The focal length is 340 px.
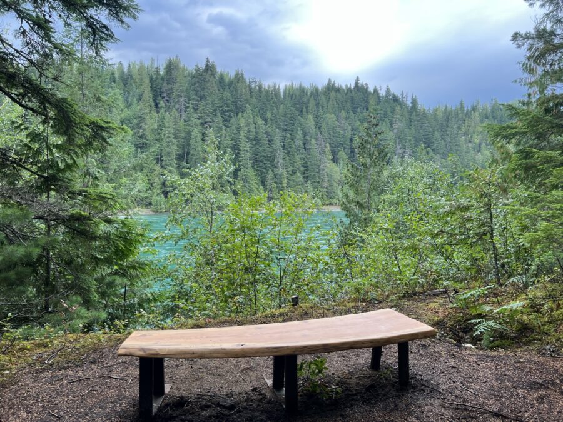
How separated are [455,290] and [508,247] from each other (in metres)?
0.88

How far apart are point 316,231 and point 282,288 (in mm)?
980

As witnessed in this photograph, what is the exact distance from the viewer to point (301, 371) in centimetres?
243

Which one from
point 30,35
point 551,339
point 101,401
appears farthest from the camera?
point 30,35

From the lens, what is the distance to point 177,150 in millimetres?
54500

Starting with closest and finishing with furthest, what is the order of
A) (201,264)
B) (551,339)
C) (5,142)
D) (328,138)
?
(551,339), (201,264), (5,142), (328,138)

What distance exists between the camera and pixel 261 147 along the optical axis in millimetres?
60438

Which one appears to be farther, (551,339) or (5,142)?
(5,142)

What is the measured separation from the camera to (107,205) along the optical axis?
437 centimetres

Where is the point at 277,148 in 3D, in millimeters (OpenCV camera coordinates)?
(-717, -11027, 60719)

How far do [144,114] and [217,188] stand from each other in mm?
48490

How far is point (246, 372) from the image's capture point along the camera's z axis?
2.69 metres

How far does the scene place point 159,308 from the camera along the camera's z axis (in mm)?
6445

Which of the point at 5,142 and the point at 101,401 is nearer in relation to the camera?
the point at 101,401

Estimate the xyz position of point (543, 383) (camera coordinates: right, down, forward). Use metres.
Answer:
(1.80, 1.18, 2.36)

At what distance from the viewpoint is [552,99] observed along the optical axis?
563cm

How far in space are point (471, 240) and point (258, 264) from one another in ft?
9.17

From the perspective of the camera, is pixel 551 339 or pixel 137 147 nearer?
pixel 551 339

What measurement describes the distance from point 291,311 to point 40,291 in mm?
3034

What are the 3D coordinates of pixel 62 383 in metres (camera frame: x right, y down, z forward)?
(-1.57, 1.24, 2.47)

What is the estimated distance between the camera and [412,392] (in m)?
2.29

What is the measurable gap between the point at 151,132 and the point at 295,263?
5108 centimetres

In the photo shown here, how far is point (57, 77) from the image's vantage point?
3.84 metres
